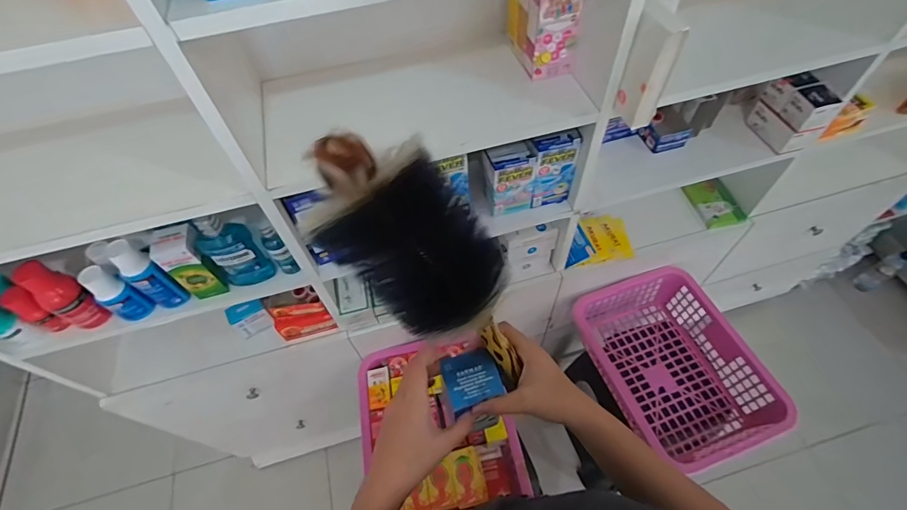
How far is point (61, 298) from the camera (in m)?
0.624
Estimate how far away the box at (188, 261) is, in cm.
67.4
